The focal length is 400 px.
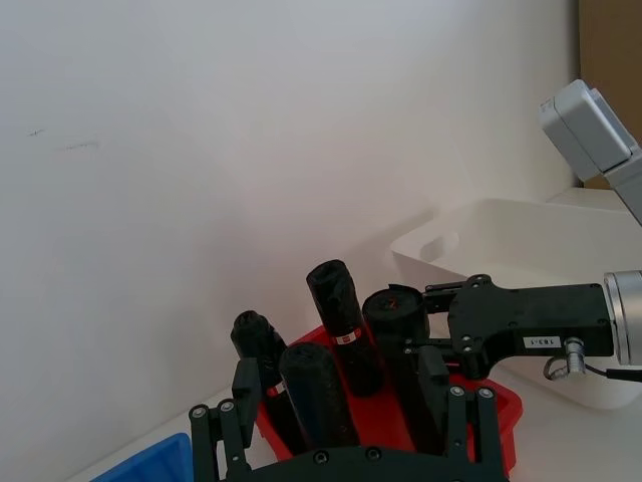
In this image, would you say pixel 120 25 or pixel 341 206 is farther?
pixel 341 206

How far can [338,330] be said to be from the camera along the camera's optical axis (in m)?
0.41

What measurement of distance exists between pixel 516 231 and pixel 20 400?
2.117 feet

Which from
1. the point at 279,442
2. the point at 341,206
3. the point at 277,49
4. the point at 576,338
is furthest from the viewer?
the point at 341,206

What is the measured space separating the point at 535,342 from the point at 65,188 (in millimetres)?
446

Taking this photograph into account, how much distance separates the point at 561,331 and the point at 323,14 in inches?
18.16

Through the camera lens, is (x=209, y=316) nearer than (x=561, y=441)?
No

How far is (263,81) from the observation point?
48.7cm

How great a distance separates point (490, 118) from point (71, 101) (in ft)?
2.04

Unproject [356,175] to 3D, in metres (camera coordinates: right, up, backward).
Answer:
(0.049, 0.087, -0.578)

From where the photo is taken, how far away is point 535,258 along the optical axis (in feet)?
1.82

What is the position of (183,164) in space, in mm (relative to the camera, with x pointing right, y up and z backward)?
(-162, 83, -459)

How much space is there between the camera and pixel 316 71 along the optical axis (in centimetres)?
51.8

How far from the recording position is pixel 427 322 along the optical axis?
1.024 ft

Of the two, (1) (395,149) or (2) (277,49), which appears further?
(1) (395,149)

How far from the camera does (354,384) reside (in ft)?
1.44

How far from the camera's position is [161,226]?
459mm

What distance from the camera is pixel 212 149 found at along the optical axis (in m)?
0.47

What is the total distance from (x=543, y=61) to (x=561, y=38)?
6.5cm

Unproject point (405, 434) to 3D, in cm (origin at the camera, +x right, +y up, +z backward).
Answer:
(8.3, -19.8, -39.0)

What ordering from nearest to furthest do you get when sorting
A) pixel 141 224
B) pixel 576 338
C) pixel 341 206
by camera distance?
pixel 576 338 < pixel 141 224 < pixel 341 206

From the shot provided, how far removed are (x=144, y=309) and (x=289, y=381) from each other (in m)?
0.27

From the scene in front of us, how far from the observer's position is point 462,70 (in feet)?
2.09
